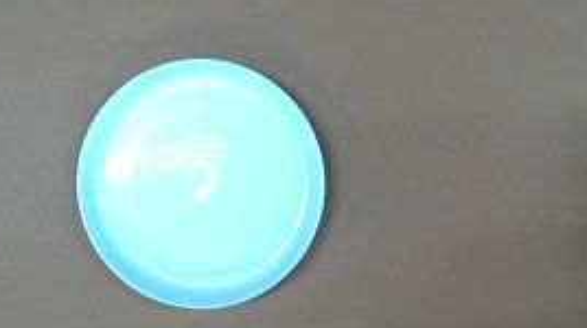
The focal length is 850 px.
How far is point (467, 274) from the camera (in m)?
0.645
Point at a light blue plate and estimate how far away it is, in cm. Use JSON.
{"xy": [200, 167], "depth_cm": 63.9}
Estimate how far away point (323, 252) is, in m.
0.648
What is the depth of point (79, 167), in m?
0.632
